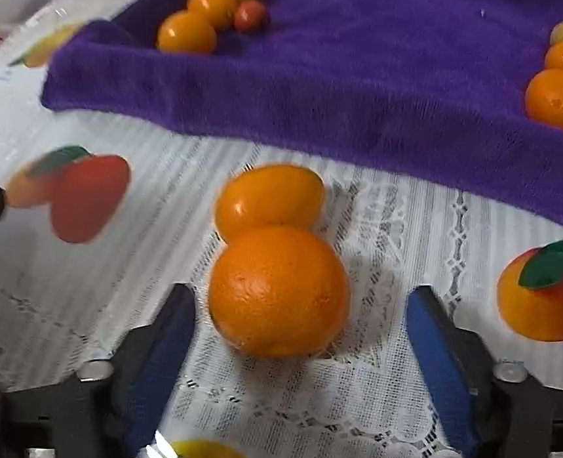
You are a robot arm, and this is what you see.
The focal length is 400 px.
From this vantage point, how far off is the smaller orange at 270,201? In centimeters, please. The smaller orange at 270,201 sits about 13.2 centimeters away.
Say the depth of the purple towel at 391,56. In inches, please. Looks like 8.3 inches.
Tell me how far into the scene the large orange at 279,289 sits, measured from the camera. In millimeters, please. It's 104 millimeters away.
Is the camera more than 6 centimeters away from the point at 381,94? Yes.
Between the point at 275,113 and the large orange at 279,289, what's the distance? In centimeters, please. approx 9.1 centimeters
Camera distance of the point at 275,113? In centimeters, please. It's roughly 16.8 centimeters from the lens.
